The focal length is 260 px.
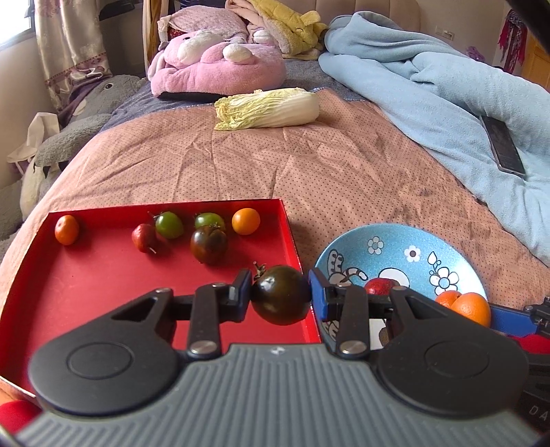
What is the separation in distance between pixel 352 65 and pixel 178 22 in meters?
0.890

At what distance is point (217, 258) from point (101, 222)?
0.557 feet

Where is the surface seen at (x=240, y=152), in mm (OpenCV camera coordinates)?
(-64, -101, 422)

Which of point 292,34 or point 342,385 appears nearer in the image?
point 342,385

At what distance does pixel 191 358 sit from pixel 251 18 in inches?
53.48

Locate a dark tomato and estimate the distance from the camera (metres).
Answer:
(280, 294), 0.131 metres

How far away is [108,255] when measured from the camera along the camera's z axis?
0.250 meters

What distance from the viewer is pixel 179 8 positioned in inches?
41.41

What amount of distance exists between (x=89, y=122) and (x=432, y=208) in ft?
3.536

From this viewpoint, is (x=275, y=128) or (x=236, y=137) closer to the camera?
(x=236, y=137)

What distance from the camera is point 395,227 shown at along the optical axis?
0.287 m

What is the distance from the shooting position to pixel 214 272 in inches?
10.00

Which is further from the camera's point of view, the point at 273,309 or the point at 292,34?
the point at 292,34

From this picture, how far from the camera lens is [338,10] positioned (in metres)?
1.410

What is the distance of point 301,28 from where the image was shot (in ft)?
3.155

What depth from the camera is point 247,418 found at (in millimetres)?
38

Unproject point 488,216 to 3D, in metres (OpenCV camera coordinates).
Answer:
(0.357, 0.008, 0.325)

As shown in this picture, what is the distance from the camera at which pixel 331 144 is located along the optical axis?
438mm
